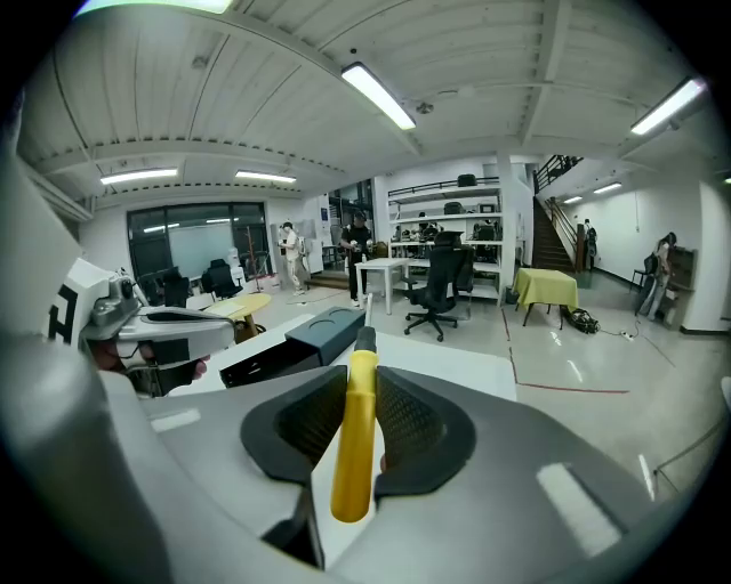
Checking: how far is the spot at pixel 264,335 from the spot at pixel 222,219 in metres? Digits only.
Answer:
4.9
Quick one: depth of the spot at pixel 264,335 in metres? Digits only.
Answer:
0.6
Checking: how far is the spot at pixel 442,194 from my camera right now in metres? Digits only.
Answer:
2.6
Give the 3D distance separating the spot at pixel 442,194 and the spot at pixel 472,213. In metres, please. Digits only.
Answer:
0.6
Quick one: depth of the spot at pixel 331,262 in metres? Digits only.
Answer:
6.0
